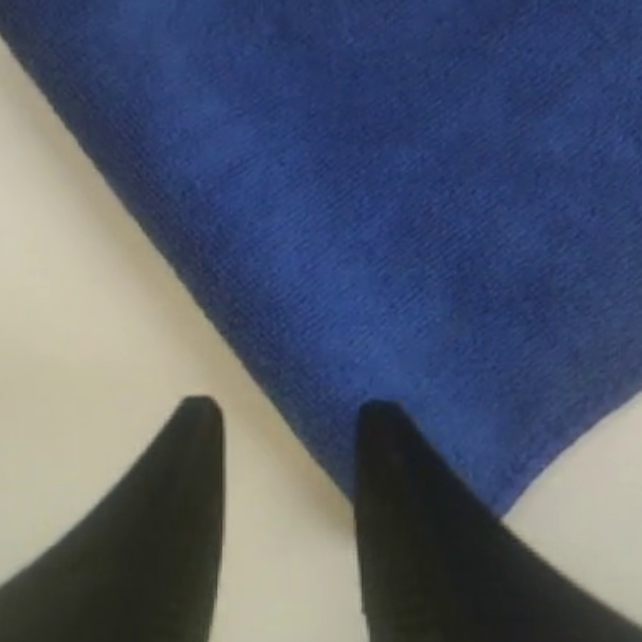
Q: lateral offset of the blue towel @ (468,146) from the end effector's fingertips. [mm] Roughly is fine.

Right: 36 millimetres

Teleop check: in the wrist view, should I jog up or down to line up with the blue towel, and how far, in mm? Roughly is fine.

Up: 34 millimetres

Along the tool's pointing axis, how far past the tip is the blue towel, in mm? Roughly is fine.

Roughly 55 millimetres

